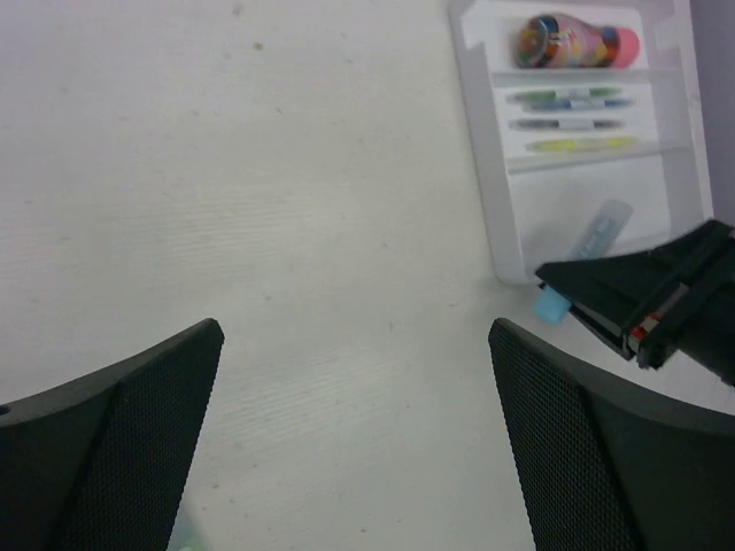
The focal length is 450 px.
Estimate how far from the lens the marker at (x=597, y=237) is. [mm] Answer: 427 millimetres.
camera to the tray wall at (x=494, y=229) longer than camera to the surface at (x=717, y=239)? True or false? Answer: True.
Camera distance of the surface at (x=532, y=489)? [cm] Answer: 11.4 centimetres.
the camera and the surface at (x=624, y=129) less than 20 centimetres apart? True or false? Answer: False.
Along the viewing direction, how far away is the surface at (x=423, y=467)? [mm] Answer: 370 millimetres.
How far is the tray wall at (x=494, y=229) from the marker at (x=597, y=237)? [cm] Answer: 11.7 centimetres.
